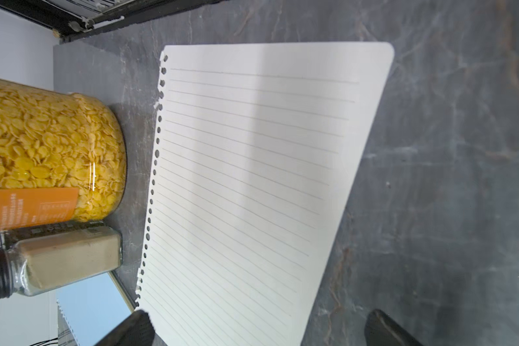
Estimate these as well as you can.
Were the wrist camera rolled upside down about its lens axis, would the cream notebook at 266,113 show up to the left or right of the corn-flake jar? Format: JSON

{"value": "left"}

With sorted(objs, key=lambda o: o.x), would the corn-flake jar appear after or before a detection at the image's centre column? Format: JSON

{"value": "before"}

Cropping away the upper part of the picture bit by bit, which of the light blue notebook at 93,303 or the cream notebook at 266,113 is the last to remain? Format: JSON

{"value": "the light blue notebook"}

A shout from the camera bounces off each object. Which of the corn-flake jar or the light blue notebook at 93,303 sends its echo back slower? Format: JSON

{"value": "the light blue notebook"}

To slide the light blue notebook at 93,303 away from the centre of the photo, which side of it should I push, left or right? Format: JSON

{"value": "right"}

Flicking between left and right images of a stereo camera here, which would appear to jump more: the cream notebook at 266,113 or the light blue notebook at 93,303? Format: JSON

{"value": "the cream notebook"}

